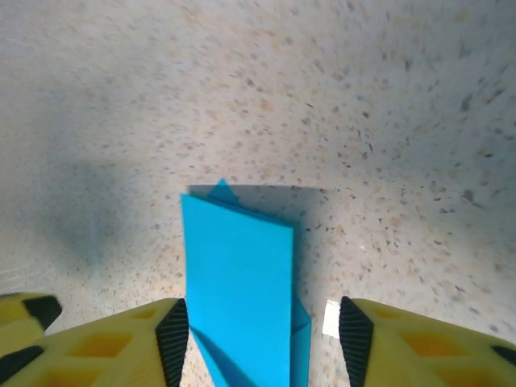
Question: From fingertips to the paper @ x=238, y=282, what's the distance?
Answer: 8.0 centimetres

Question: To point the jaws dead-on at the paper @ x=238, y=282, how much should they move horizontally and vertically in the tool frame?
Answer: left: 1.3 centimetres, then down: 4.5 centimetres

